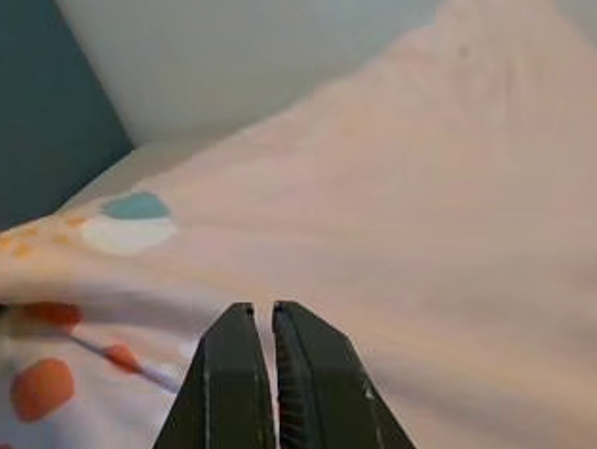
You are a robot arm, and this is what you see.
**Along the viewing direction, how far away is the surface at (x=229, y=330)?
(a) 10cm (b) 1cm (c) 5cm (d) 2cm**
(a)

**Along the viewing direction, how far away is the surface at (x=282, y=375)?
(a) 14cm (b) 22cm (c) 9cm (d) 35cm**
(c)

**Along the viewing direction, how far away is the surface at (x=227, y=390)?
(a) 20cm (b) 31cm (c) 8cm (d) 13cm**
(c)

